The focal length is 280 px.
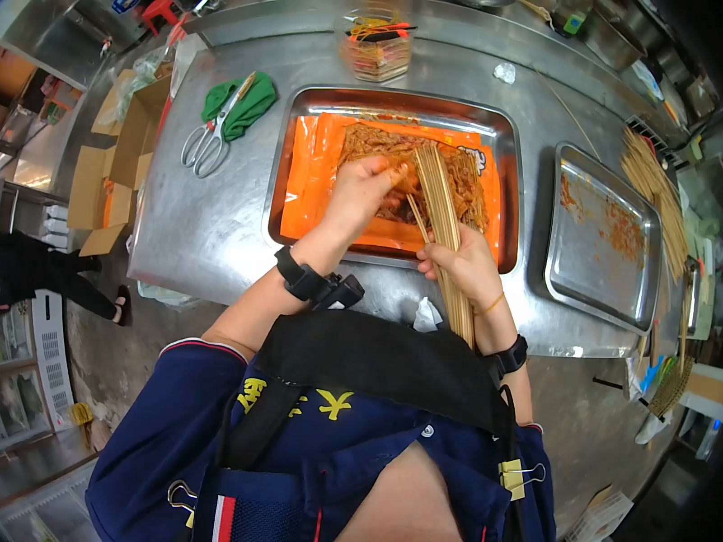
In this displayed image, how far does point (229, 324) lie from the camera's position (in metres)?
0.278

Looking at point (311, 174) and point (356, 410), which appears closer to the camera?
point (356, 410)

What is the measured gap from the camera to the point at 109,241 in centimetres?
81.4

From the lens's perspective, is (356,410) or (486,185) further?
(486,185)

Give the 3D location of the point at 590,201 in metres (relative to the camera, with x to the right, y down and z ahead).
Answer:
(0.469, -0.135, 0.407)

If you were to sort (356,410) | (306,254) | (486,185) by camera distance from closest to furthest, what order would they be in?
(356,410), (306,254), (486,185)

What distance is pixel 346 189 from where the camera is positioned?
11.07 inches

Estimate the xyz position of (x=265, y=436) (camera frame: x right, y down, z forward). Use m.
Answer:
(-0.056, 0.102, 0.142)

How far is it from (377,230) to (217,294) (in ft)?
0.952

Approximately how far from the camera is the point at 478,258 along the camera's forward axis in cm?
29.5

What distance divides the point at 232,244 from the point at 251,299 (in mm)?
188

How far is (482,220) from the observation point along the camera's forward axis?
35.0 cm

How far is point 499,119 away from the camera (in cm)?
39.3

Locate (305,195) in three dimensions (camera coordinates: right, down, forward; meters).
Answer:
(-0.086, -0.119, 0.422)

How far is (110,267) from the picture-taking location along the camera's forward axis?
1160 millimetres

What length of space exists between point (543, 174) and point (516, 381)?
1.209 feet

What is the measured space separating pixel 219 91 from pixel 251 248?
32.7 cm

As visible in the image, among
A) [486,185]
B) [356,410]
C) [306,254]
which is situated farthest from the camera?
[486,185]

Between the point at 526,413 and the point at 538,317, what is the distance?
17.7 centimetres

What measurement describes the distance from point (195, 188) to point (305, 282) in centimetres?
33.0

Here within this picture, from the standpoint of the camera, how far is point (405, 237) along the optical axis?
40.1cm

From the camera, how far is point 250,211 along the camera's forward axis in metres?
0.434

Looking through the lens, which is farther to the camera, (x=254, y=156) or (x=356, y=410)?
(x=254, y=156)
